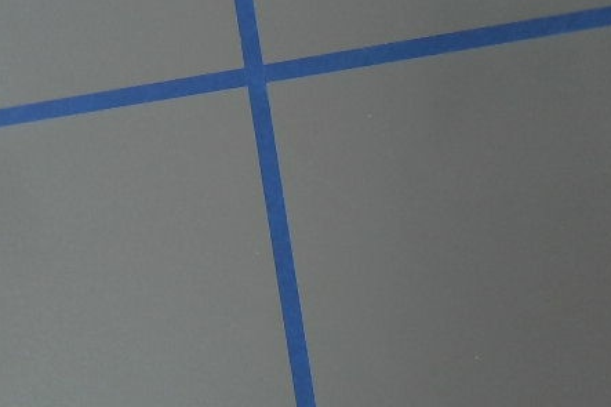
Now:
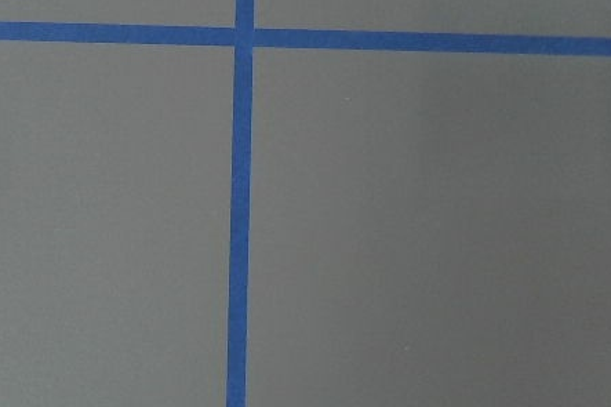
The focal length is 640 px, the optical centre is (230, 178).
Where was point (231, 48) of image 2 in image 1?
[244, 89]
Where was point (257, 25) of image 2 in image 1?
[265, 61]
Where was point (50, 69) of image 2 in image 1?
[76, 142]
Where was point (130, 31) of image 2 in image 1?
[144, 90]
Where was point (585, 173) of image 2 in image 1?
out of view
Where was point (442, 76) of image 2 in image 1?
[461, 75]
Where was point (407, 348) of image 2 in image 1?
[476, 357]
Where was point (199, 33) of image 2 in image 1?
[211, 80]
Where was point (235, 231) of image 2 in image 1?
[280, 266]
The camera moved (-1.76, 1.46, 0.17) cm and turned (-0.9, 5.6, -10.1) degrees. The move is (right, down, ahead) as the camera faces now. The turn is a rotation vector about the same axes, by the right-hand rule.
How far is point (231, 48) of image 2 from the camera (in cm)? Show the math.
In image 1: (244, 89)
Lens distortion: small
Without the rotation = (244, 89) rotated by (0.9, -5.6, 10.1) degrees = (198, 77)
Disparity in x = 198 − 231 = -33 px
Pixels from centre = 198 − 230 = -32 px
Depth = (focal length × move right − pixels from centre × move ahead) ÷ disparity = (640 × (-1.76) − (-32) × 0.17) ÷ (-33) = (-1126.4 − (-5.44)) ÷ (-33) = -1120.96 ÷ (-33) = 34.0 cm
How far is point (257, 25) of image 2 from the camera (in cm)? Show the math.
In image 1: (265, 61)
Lens distortion: small
Without the rotation = (265, 61) rotated by (0.9, -5.6, 10.1) degrees = (224, 53)
Disparity in x = 224 − 257 = -33 px
Pixels from centre = 224 − 230 = -6 px
Depth = (focal length × move right − pixels from centre × move ahead) ÷ disparity = (640 × (-1.76) − (-6) × 0.17) ÷ (-33) = (-1126.4 − (-1.02)) ÷ (-33) = -1125.38 ÷ (-33) = 34.1 cm
